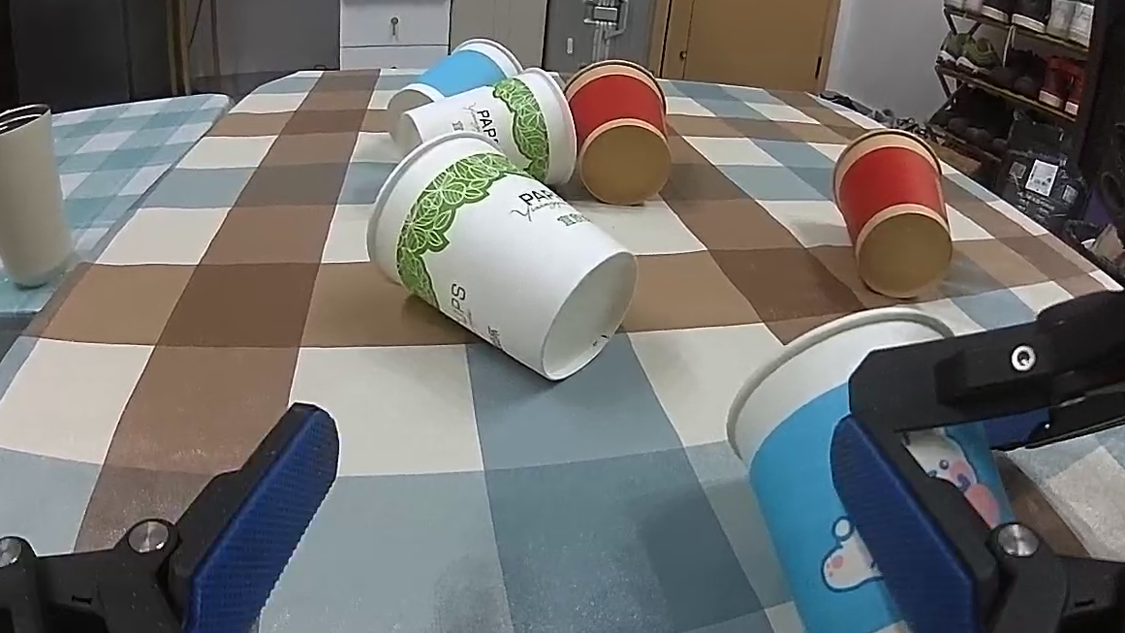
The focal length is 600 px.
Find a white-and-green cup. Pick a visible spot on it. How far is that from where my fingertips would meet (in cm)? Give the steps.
Where the fingertips would meet: pixel (585, 399), depth ≈ 13.1 cm
White-and-green cup: pixel (466, 230), depth ≈ 22.1 cm
Ahead = object depth − fingertip depth = 22.1 − 13.1 = 9.0 cm
Right of the fingertips ≈ -4.5 cm
Down from the fingertips ≈ -4.0 cm
Straight-line distance = √(ahead² + right² + down²) = √(9.0² + (-4.5)² + (-4.0)²) = 10.8 cm
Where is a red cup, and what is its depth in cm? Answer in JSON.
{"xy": [617, 99], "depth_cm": 39.7}
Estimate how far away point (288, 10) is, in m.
2.020
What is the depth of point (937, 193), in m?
0.316
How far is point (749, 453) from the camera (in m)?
0.154
